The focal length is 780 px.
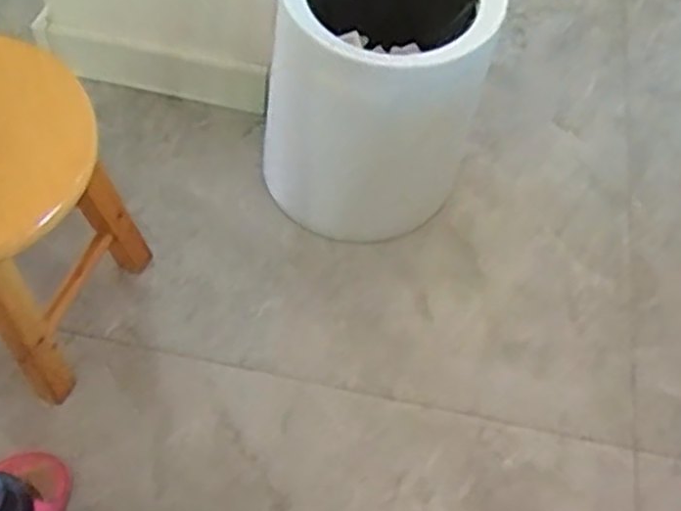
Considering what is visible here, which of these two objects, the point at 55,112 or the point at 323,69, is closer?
the point at 55,112

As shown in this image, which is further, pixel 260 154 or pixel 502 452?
pixel 260 154

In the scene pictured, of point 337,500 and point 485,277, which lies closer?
point 337,500

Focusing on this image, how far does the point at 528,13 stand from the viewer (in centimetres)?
119.0

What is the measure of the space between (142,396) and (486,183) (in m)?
0.513

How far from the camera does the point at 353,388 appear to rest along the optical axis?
88.6cm

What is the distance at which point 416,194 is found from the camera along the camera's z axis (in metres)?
0.937

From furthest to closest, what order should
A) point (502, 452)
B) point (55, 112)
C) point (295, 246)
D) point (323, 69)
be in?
point (295, 246) > point (502, 452) > point (323, 69) > point (55, 112)

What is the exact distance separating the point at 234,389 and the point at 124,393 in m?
0.122

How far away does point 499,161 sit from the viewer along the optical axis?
1067mm

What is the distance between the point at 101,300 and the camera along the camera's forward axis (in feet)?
2.974

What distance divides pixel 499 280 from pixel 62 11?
661mm

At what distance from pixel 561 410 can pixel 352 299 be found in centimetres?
26.3

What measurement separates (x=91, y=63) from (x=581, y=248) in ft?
2.236

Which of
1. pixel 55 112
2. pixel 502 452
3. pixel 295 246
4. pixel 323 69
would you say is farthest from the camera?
pixel 295 246

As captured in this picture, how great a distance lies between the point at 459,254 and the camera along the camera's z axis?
38.65 inches

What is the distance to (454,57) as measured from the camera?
2.420ft

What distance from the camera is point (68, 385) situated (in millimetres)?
833

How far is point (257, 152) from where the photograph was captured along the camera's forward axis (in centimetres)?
103.4

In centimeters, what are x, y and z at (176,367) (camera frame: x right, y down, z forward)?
(-18.5, 12.7, 87.3)

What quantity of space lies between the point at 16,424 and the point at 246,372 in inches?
10.27

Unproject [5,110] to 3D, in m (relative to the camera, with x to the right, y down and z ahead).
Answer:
(-0.276, -0.120, 0.621)

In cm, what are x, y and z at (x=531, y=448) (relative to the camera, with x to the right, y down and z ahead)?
(20.5, 20.9, 87.5)
